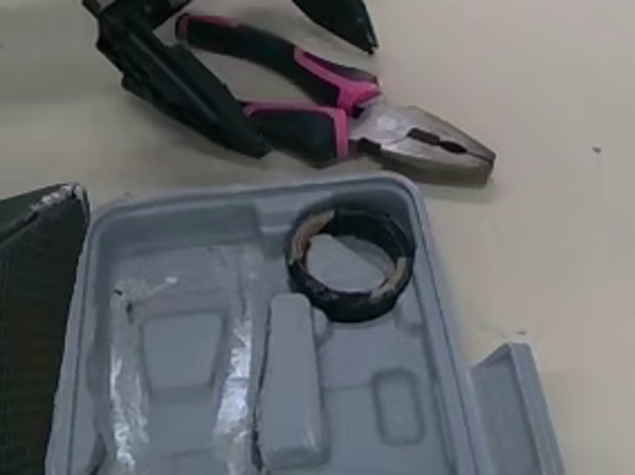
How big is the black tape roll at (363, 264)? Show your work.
Real span ≈ 4.2 cm
Endpoints: (287, 258), (410, 269)
Span in pixels = √((410 - 287)² + (269 - 258)²) = 123 px
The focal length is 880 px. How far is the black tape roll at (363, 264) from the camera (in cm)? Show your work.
Depth = focal length · real span / span in pixels = 880 · 4.2 / 123 = 30.0 cm
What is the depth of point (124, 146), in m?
0.354
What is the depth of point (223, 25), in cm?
38.2
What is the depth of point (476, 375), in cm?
27.1
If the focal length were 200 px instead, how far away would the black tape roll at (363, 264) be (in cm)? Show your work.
Depth = focal length · real span / span in pixels = 200 · 4.2 / 123 = 6.8 cm
